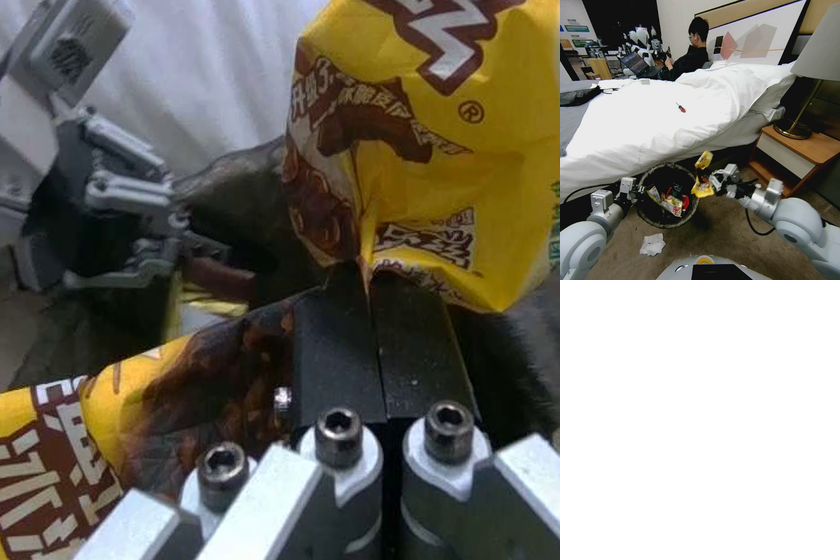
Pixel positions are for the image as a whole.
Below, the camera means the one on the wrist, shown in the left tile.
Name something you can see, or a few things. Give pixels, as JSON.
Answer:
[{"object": "yellow snack wrapper", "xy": [500, 79]}]

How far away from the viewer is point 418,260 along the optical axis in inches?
4.87

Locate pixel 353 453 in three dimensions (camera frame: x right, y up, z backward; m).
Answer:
(0.012, -0.021, -0.094)

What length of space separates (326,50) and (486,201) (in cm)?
4.0

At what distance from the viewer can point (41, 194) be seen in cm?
26.3

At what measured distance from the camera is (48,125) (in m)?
0.263

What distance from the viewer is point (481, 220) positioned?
11.8 cm

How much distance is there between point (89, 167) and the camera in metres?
0.282

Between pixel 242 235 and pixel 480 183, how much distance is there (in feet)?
0.641

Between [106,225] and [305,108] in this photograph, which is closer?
[305,108]

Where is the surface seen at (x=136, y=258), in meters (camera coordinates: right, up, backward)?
(-0.069, 0.008, -0.284)

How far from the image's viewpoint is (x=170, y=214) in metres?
0.284

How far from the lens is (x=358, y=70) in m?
0.116

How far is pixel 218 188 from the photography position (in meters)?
0.293

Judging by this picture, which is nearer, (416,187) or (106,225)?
(416,187)
